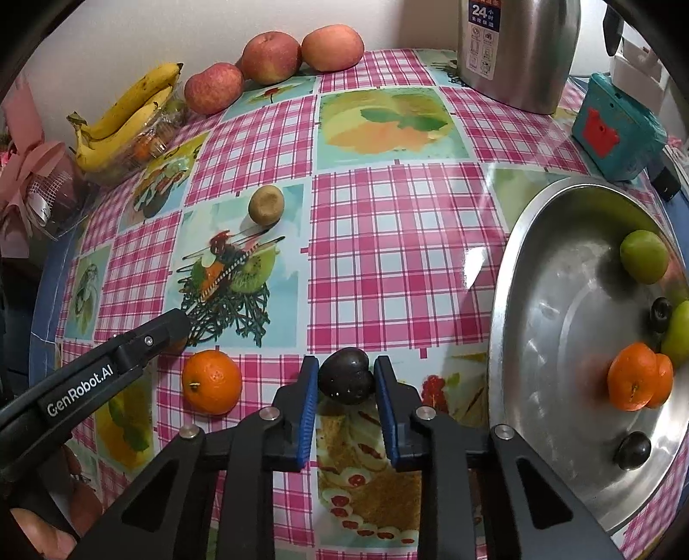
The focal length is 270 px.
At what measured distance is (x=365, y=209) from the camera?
6.50 inches

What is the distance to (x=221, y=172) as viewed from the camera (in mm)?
206

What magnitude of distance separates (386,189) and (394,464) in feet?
0.522

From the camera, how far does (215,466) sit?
65mm

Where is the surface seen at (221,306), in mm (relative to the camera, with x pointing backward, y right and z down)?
(-166, -82, 7)

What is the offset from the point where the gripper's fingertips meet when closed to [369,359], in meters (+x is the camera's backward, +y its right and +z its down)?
(-0.009, 0.013, -0.003)

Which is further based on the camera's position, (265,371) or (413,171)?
(413,171)

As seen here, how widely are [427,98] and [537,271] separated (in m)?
0.190

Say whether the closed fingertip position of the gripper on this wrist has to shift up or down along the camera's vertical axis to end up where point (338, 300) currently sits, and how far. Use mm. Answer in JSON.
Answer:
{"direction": "up", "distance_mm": 34}

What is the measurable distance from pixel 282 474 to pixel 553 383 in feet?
0.550

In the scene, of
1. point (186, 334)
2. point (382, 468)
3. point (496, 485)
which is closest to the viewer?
point (496, 485)

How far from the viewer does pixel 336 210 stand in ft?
0.555

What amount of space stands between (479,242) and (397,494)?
0.506 feet

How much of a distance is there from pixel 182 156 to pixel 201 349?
23.2cm

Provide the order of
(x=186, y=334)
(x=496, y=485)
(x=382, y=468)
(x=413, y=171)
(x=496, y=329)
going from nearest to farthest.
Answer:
(x=496, y=485) < (x=496, y=329) < (x=382, y=468) < (x=186, y=334) < (x=413, y=171)

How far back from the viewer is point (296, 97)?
226 mm

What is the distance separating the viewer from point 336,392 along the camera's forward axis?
0.118m

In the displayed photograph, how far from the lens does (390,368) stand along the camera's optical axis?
11.3 centimetres

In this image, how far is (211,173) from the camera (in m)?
0.209

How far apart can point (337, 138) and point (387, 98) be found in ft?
0.248

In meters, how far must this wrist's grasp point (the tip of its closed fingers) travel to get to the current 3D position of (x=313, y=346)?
0.026

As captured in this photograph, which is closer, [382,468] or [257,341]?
[382,468]

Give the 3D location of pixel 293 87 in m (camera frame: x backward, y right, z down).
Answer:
(-0.238, -0.059, -0.249)

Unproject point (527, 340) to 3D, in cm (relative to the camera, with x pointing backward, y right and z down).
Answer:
(-12.1, 10.3, 2.5)

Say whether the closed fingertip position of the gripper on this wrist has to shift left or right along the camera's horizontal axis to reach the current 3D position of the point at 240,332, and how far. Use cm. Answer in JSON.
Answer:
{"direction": "left", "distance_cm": 6.7}

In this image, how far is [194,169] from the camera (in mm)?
219

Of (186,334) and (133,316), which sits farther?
(133,316)
